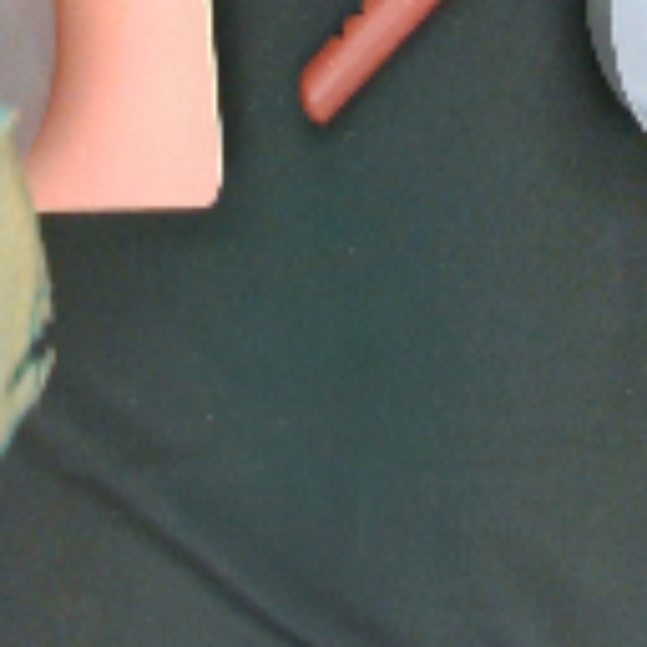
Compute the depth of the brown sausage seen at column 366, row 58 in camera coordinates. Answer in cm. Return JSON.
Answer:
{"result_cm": 27.5}
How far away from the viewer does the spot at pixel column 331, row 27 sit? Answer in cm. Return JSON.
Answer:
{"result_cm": 28.2}
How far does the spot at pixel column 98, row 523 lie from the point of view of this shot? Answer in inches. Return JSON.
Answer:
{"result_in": 14.1}
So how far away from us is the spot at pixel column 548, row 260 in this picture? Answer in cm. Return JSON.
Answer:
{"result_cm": 32.1}
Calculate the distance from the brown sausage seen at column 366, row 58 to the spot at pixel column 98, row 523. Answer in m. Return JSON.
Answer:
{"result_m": 0.243}
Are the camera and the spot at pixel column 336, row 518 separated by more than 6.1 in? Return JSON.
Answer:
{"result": true}
